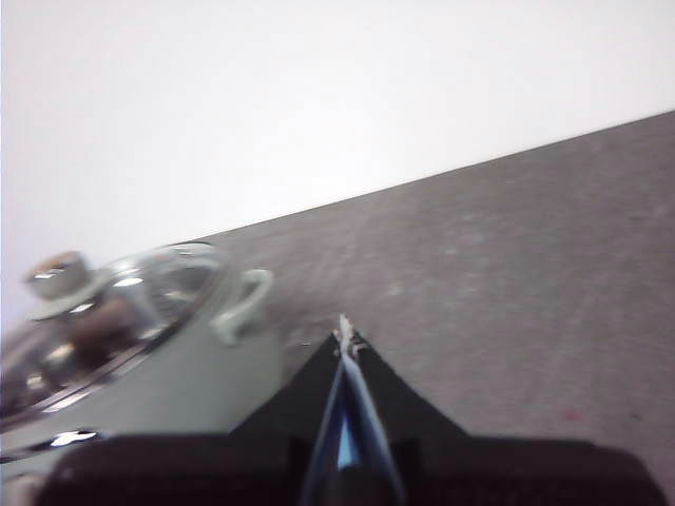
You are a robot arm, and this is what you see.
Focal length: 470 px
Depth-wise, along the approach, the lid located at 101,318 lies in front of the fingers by 22.9 cm.
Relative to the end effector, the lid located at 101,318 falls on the left.
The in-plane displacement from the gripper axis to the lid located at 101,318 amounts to 19.8 cm left and 12.0 cm down.
